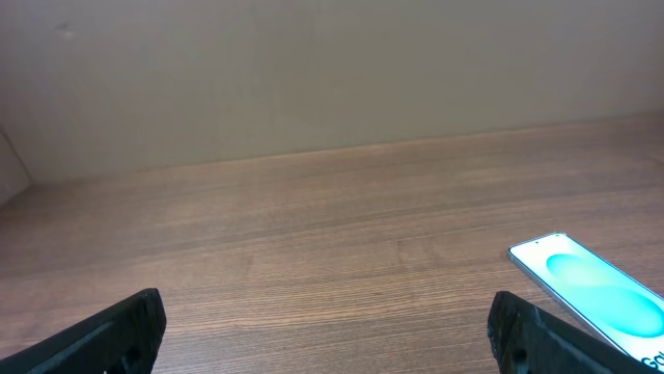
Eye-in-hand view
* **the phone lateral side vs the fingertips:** right
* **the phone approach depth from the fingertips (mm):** 139
